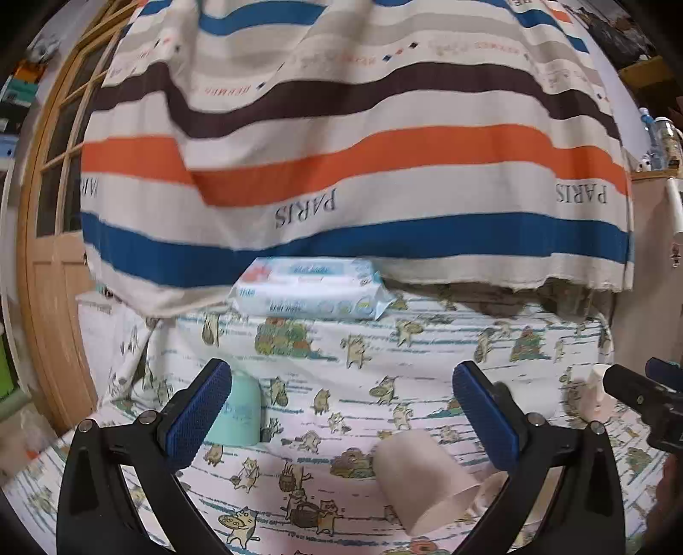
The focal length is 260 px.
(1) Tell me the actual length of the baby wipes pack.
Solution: approx. 20.1 cm
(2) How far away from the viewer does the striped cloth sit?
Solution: approx. 33.2 cm
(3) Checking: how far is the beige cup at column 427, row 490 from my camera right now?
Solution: approx. 16.0 cm
